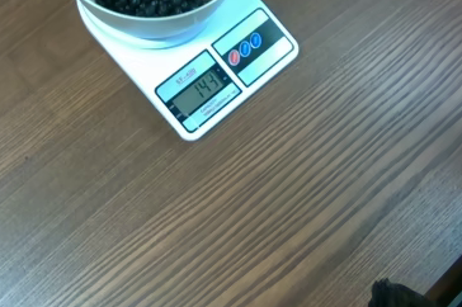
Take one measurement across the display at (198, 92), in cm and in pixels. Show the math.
Actual span ≈ 5.1 cm
Edges: (178, 109), (218, 77)
Span in the image = √((218 − 178)² + (109 − 77)²) = 51 px
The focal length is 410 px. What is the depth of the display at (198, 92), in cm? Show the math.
Depth = focal length × actual span / span in the image = 410 × 5.1 / 51 = 41.0 cm
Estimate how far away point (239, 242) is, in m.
0.386
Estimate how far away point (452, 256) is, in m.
0.395
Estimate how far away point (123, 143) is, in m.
0.400
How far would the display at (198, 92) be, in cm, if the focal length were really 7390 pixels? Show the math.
Depth = focal length × actual span / span in the image = 7390 × 5.1 / 51 = 739.0 cm
